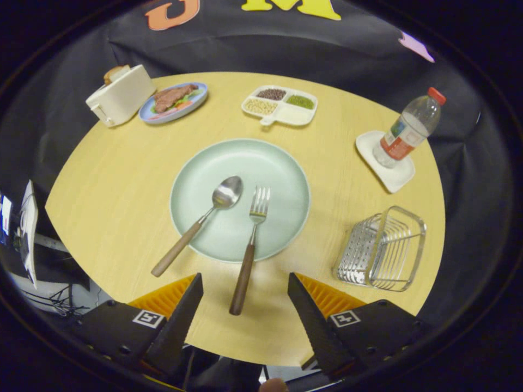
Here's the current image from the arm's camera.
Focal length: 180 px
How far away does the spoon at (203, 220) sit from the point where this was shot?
0.214 metres.
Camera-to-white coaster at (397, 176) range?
0.266 metres.
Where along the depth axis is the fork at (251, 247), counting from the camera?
0.206 metres.
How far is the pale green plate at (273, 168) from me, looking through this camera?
0.273 metres.
